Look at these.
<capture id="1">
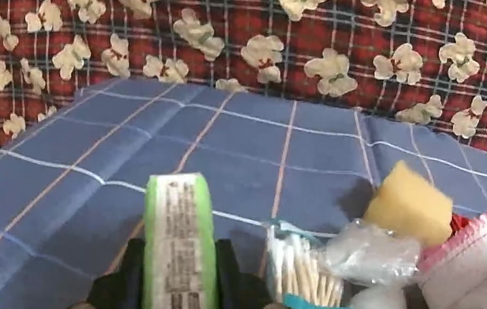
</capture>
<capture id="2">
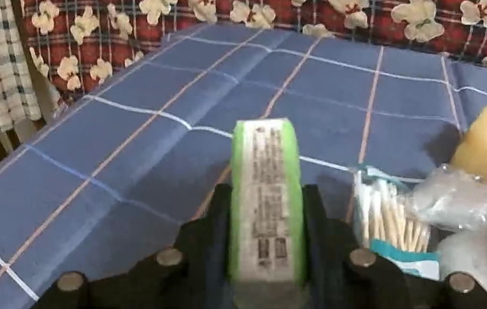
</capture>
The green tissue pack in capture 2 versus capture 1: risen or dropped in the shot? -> Risen
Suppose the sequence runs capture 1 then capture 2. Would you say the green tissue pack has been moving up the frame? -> Yes
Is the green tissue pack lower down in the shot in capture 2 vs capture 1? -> No
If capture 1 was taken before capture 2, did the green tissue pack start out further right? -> No
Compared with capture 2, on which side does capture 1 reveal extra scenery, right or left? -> Right
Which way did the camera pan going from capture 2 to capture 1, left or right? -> Right
